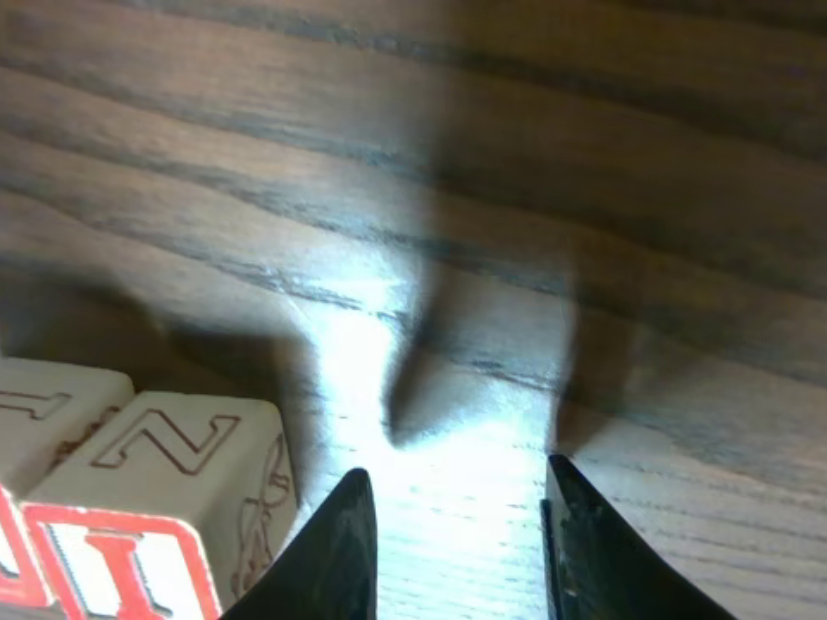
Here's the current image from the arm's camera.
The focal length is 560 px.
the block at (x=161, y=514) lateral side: Left
